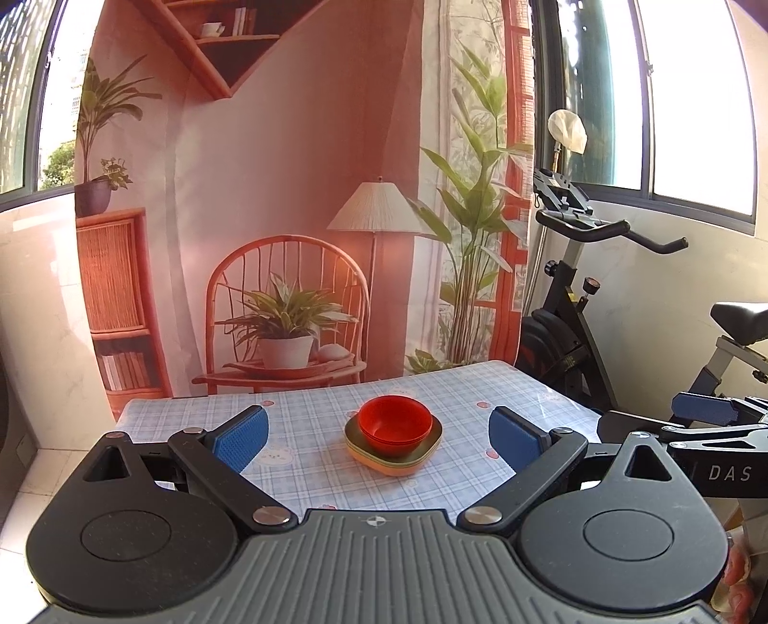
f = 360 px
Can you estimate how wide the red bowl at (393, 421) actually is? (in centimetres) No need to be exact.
11 cm

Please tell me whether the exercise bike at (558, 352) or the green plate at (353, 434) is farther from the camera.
the exercise bike

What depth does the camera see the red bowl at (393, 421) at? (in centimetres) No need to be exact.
56 cm

